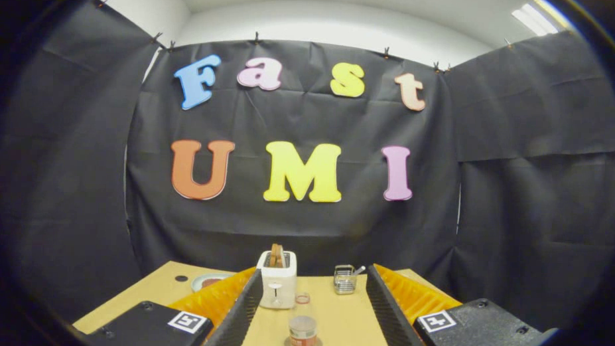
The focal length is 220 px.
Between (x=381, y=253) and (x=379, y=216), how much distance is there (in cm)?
21.7

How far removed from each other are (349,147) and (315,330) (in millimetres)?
878

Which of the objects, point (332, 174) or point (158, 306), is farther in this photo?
point (332, 174)

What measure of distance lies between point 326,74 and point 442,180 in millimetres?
924

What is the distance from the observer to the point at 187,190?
89.7cm

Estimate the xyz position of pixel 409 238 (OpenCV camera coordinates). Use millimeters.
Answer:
(523, 377, 981)

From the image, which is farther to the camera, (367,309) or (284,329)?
(367,309)

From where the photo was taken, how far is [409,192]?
1003mm

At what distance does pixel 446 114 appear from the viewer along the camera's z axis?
1114 millimetres

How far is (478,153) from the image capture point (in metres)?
0.94

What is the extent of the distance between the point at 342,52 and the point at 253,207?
112.1 cm

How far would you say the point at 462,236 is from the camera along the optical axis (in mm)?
961

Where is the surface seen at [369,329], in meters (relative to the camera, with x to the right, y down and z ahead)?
(0.162, 0.470, 0.413)

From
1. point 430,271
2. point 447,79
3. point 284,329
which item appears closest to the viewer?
point 284,329

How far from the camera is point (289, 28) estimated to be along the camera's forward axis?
44.27 inches

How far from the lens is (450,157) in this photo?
106.5 centimetres

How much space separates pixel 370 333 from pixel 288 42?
1.56m

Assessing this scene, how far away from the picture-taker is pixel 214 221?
0.89m

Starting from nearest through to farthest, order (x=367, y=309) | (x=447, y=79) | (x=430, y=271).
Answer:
1. (x=367, y=309)
2. (x=430, y=271)
3. (x=447, y=79)

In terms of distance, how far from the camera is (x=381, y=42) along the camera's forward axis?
118.2 cm

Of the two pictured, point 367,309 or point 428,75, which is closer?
point 367,309

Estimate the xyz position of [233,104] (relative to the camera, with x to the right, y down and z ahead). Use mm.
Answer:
(-370, -394, 995)

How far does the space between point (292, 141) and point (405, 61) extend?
101.1cm
